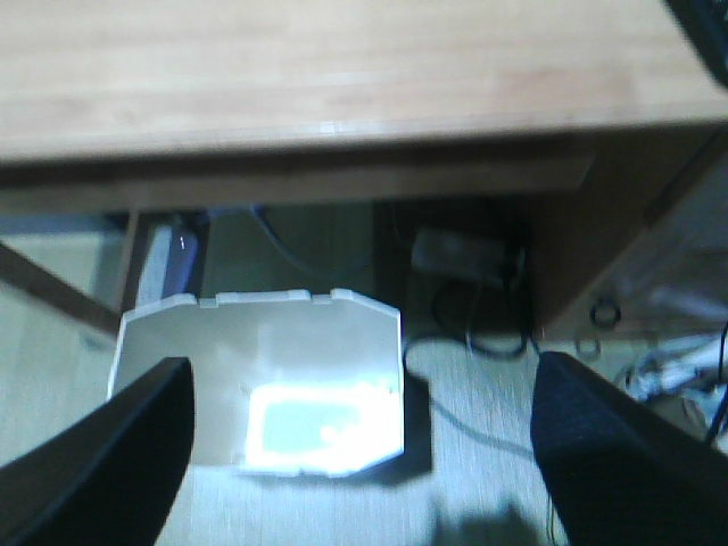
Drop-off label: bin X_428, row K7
If I'm looking through this camera, how far away is the trash bin at (263, 377)? I need it in m. 0.838 m
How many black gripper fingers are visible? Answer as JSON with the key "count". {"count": 2}
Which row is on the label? K7
So how far away from us is the floor at (478, 456) in this picture? I need it in m. 0.975 m
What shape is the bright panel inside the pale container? Roughly rectangular
How far back from the lens is pixel (404, 279)? I need it in m. 1.109 m
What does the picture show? A blurry view between two black gripper fingers of an open pale container on the floor by a wooden surface, with cables nearby.
